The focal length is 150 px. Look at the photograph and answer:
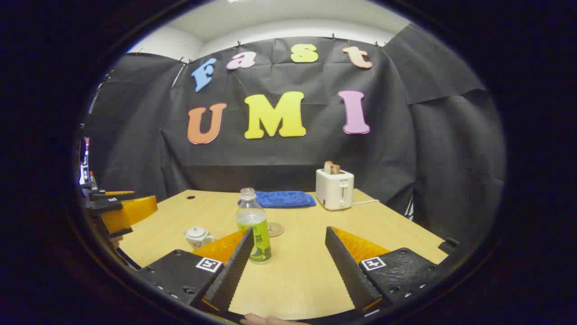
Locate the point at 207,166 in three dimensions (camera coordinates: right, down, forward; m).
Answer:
(-0.576, 0.006, 0.889)

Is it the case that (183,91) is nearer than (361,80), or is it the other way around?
(361,80)

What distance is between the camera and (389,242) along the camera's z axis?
0.288 metres

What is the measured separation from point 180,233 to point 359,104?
1.125 m

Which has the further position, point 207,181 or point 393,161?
point 207,181

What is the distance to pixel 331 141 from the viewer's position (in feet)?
2.560

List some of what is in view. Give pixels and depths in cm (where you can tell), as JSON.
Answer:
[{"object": "round coaster", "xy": [276, 229], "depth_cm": 44.7}, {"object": "folded blue towel", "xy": [284, 199], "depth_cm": 67.7}, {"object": "white toaster", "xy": [334, 188], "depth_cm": 55.4}, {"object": "bottle", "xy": [254, 225]}, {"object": "teapot", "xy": [198, 237], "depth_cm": 26.1}]

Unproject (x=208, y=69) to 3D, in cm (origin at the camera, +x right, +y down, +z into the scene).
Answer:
(-74.6, -99.7, 86.1)

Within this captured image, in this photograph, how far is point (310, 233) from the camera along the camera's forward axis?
0.419 m

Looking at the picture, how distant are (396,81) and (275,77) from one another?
860 mm

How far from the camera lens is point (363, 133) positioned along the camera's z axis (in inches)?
29.17

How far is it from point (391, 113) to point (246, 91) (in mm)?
970

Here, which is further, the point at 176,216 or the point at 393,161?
the point at 393,161

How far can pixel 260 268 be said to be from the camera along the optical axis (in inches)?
9.98

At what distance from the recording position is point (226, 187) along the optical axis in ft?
2.920

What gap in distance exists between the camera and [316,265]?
264 millimetres

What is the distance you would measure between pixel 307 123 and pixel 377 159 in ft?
1.581

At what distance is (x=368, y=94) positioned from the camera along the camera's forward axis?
70.3 cm
